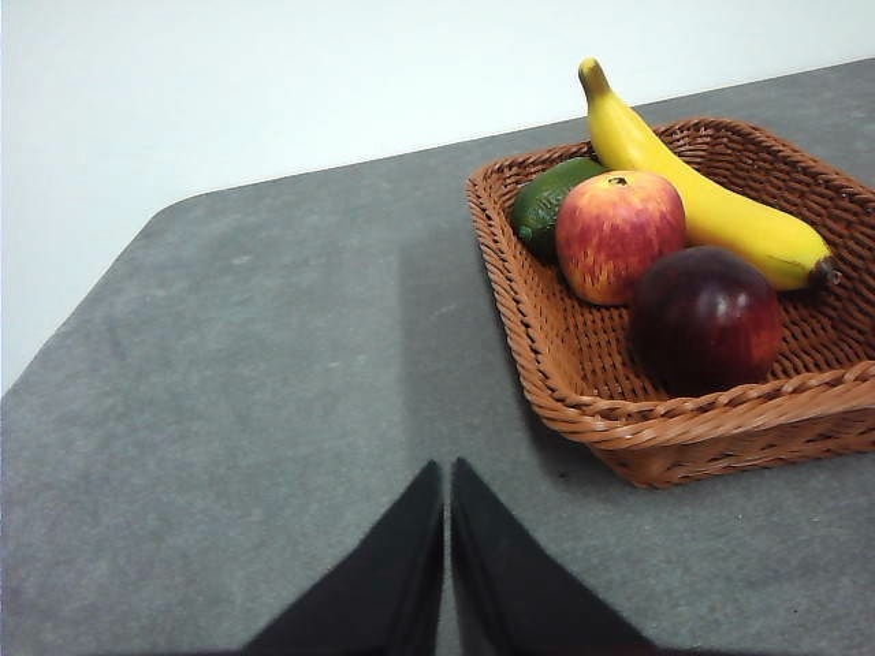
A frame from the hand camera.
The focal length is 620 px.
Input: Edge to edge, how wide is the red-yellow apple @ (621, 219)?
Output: 66 mm.
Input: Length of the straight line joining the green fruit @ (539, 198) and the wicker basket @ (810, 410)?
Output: 219 mm.
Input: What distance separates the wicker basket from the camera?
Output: 201 mm.
